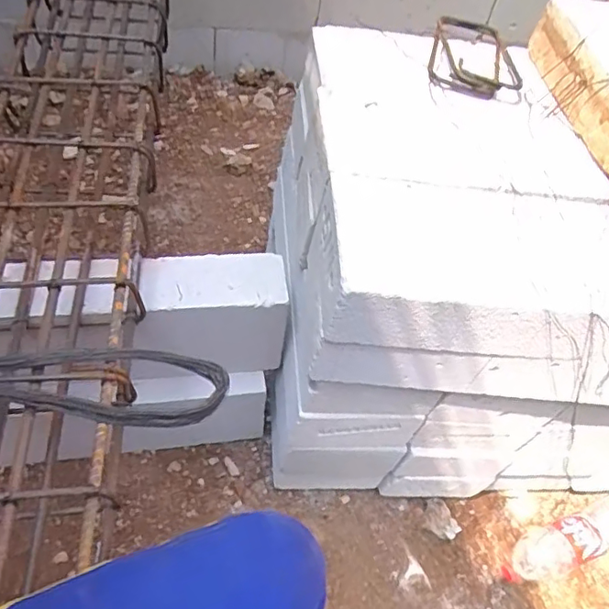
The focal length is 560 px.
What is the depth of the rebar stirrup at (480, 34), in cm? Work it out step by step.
Edge pixels: (428, 76), (521, 77)
Real span ≈ 15.0 cm
Span in pixels = √((521 - 428)² + (77 - 76)²) = 93 px
Distance from the camera = focal length · real span / span in pixels = 560 · 15.0 / 93 = 90.3 cm
